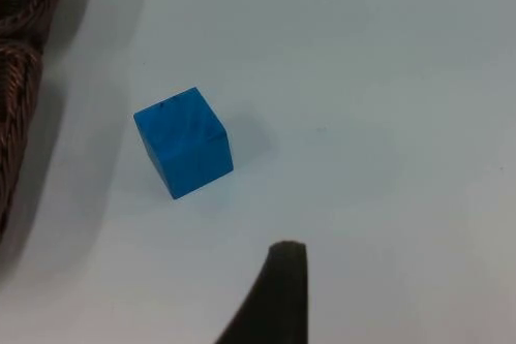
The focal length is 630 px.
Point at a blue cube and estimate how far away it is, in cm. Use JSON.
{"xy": [183, 143], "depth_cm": 42.4}
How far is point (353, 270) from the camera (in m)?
0.414
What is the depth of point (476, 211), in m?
0.439
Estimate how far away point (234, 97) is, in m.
0.513
